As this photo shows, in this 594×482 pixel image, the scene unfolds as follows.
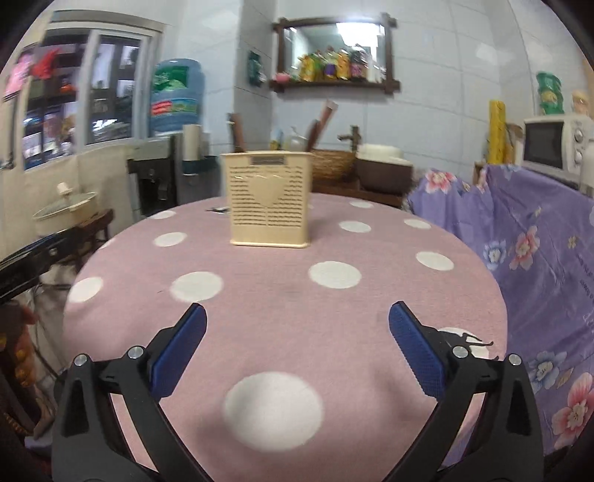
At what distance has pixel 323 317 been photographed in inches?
9.11

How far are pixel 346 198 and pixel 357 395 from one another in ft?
2.115

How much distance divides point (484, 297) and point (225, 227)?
0.496 metres

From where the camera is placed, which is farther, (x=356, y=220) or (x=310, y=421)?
(x=356, y=220)

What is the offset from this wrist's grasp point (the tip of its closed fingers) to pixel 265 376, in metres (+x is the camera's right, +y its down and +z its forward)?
(-0.027, 0.076, 0.032)

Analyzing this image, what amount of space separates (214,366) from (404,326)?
158mm

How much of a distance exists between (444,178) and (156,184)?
1.320 meters

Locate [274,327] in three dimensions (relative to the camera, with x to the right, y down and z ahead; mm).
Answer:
(-24, 89, 217)

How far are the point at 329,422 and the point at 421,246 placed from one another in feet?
1.216

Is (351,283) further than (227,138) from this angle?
No

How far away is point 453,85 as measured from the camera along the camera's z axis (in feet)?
2.856

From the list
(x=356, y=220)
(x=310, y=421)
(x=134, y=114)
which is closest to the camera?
(x=310, y=421)

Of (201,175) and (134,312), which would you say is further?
(201,175)

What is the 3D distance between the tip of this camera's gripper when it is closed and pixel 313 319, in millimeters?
111

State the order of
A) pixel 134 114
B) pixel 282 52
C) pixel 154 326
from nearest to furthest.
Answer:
pixel 154 326
pixel 134 114
pixel 282 52

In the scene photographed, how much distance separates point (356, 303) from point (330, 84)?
50.43 inches

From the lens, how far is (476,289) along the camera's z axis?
0.259 metres

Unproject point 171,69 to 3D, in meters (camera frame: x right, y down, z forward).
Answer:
(-0.608, -0.816, 0.743)

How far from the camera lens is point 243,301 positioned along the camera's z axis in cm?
25.2

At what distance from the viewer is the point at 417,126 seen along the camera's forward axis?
3.501 feet

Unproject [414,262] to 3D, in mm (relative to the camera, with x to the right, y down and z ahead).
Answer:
(192, 39, 342)

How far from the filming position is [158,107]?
823mm

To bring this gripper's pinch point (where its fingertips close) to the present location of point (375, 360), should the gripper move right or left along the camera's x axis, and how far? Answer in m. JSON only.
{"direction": "right", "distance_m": 0.068}

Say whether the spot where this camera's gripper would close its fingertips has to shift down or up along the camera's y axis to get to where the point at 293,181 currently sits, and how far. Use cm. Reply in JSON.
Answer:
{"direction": "up", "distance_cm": 12.5}

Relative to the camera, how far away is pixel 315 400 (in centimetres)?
14.0

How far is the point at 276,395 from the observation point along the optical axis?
0.475 ft

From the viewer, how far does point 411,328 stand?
0.086m
